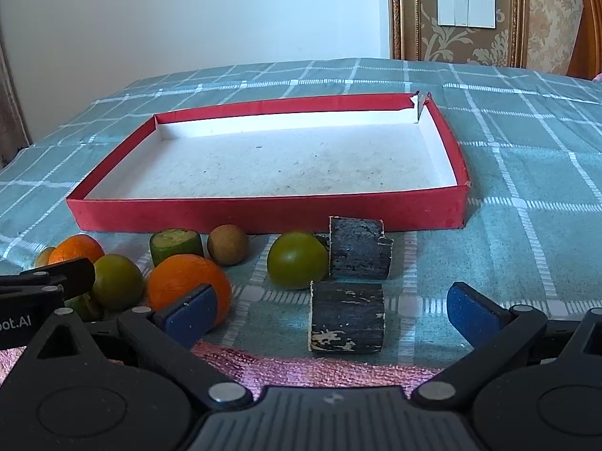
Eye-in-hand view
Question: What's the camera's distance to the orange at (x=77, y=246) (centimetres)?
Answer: 18.5 cm.

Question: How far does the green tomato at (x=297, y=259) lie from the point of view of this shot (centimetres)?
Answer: 19.0 cm.

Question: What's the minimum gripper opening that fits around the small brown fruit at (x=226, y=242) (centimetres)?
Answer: 2.6 cm.

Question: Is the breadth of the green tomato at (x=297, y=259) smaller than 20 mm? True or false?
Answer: False.

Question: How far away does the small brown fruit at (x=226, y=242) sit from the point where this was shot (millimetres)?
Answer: 212 mm.

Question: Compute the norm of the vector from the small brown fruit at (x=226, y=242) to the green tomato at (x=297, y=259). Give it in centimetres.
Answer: 5.2 cm.

